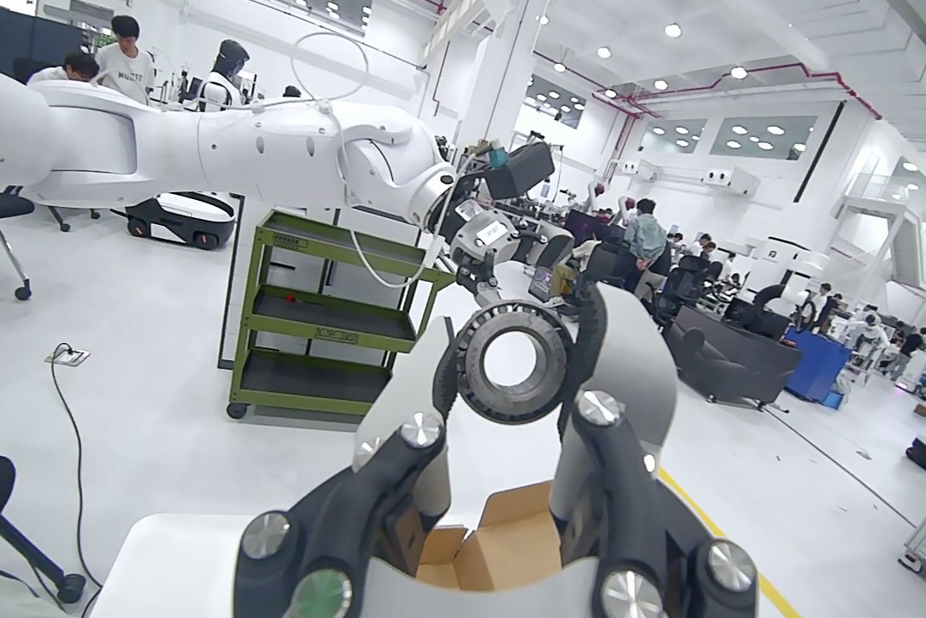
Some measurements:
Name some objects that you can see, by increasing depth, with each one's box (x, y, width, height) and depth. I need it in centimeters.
white floor socket: [45, 348, 45, 19]; 153.2 cm
green utility cart: [227, 210, 227, 211]; 169.7 cm
black office chair: [650, 255, 73, 76]; 382.9 cm
white humanoid robot: [845, 314, 46, 44]; 444.3 cm

